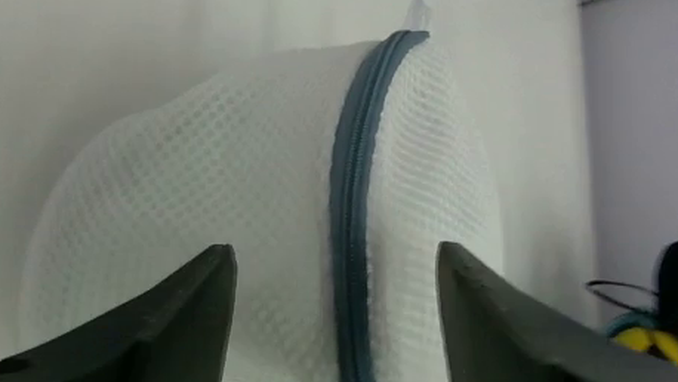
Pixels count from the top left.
Are the gripper and the laundry bag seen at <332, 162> aligned to within 30 millimeters?
yes
Give the depth of the laundry bag relative to the camera.
about 145 millimeters
What's the forward offset of the blue zip strip seen at <356, 135> from the fingertips along the tool axis?
about 24 millimeters
What is the lateral distance, with direction, from the gripper tips to the blue zip strip seen at <356, 135>?
right 6 millimeters
